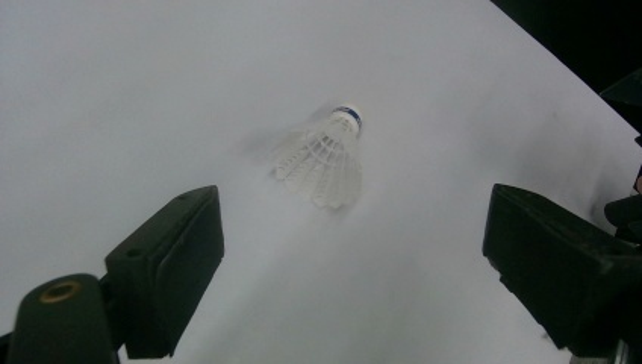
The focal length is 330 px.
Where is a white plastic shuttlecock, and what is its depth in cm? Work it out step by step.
Pixel: (317, 169)
Edges: (279, 156), (356, 156)
Size in pixels = 356 − 279 = 77 px
Actual size ≈ 6.2 cm
Distance from the camera = focal length × actual size ÷ size in pixels = 330 × 6.2 ÷ 77 = 26.6 cm
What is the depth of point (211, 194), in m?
0.09
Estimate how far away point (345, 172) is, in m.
0.26
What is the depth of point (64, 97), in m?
0.21
